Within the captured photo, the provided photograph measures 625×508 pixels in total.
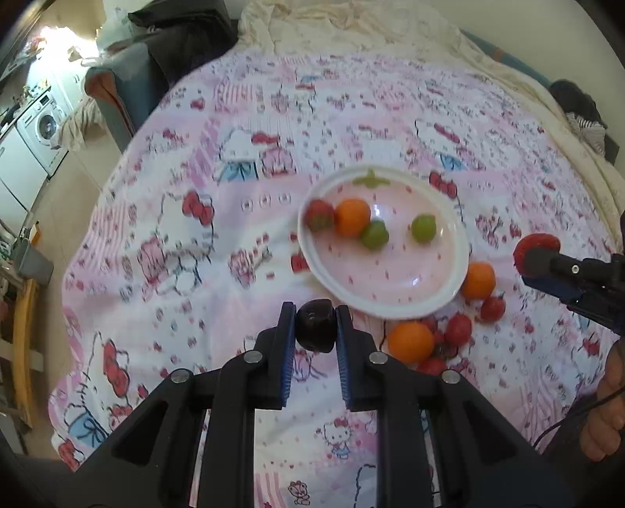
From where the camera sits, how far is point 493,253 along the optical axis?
0.257 m

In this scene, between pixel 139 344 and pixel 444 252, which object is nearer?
pixel 139 344

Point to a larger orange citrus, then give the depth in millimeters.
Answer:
[411, 342], 182 millimeters

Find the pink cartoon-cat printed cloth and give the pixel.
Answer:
(164, 242)

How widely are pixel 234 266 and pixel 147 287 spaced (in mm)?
104

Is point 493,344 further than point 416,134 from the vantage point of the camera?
No

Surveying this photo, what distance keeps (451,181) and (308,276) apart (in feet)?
0.798

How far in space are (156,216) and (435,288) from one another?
0.328m

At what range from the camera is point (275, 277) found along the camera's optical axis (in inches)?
9.27

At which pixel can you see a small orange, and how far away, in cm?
(352, 217), 24.3 cm

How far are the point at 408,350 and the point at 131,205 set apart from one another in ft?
1.149

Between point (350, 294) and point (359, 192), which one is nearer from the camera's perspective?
point (350, 294)

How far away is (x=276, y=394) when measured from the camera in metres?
0.064

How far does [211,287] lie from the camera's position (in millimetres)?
217

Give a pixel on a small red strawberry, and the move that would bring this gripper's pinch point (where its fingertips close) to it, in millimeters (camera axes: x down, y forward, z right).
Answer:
[318,215], offset (-69, 104, 5)

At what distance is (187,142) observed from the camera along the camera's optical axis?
11.52 inches

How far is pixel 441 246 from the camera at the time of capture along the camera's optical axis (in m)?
0.265

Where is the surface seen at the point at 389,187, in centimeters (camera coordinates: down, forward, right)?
(-8.4, 30.0, 10.0)

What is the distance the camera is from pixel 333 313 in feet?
0.377

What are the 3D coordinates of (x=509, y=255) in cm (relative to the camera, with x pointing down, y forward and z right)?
(0.7, 25.5, 27.5)

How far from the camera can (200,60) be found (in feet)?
2.123
